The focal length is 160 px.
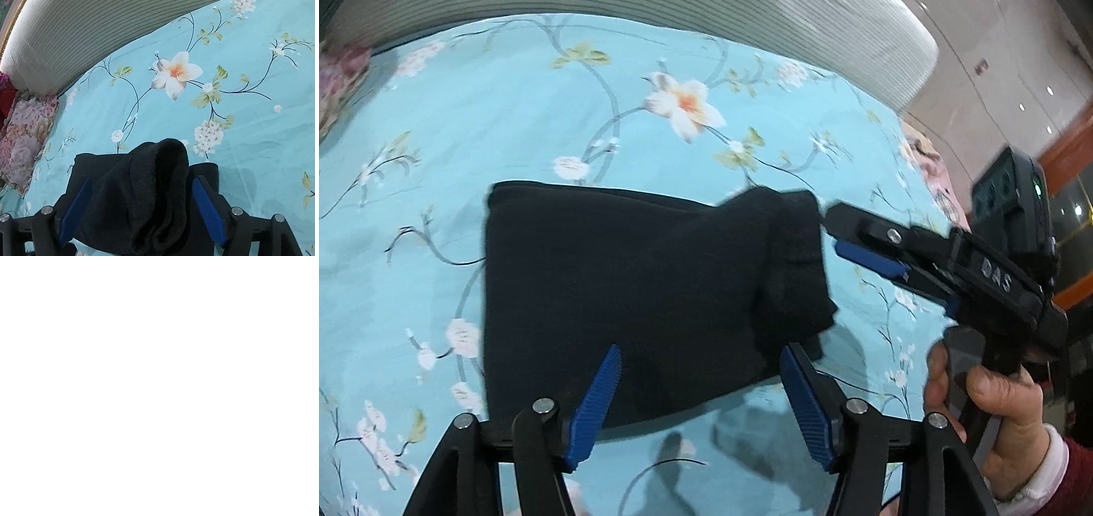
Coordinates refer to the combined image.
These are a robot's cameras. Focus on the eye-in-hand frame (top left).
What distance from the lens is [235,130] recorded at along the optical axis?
19.7cm

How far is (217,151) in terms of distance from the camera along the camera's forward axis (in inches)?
7.94

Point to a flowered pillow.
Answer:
[19, 140]

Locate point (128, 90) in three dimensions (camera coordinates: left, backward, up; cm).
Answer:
(6.2, -34.8, 8.3)

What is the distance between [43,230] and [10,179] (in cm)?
66.0

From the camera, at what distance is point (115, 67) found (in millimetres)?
384

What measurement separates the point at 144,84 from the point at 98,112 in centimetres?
13.5

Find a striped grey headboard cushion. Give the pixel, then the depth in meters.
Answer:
(103, 13), 0.322 meters

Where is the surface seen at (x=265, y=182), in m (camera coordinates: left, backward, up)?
(-0.122, -0.144, -0.057)

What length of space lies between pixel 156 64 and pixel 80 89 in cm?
26.5

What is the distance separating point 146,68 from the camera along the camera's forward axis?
34.0cm

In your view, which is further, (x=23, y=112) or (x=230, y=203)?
(x=23, y=112)

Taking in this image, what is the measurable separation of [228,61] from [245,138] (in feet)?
0.46

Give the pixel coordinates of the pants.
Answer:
(143, 198)

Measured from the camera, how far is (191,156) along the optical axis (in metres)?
0.22

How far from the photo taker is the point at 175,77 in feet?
0.99

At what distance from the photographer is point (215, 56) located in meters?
0.26

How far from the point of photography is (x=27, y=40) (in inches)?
13.32

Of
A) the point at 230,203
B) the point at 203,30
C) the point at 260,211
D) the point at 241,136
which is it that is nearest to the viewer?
the point at 260,211

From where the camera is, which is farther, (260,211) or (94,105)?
(94,105)
